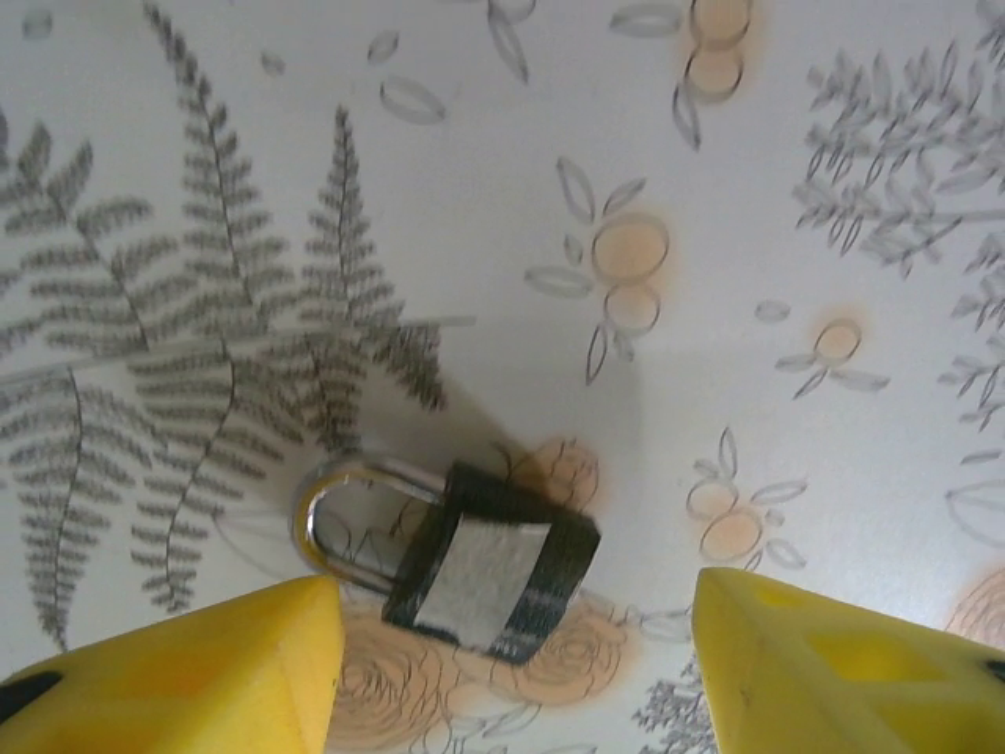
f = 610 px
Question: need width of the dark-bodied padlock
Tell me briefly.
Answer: The dark-bodied padlock is roughly 3.0 centimeters across.

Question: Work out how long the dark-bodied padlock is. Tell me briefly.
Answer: The longest measurement of the dark-bodied padlock is around 5.2 centimeters.

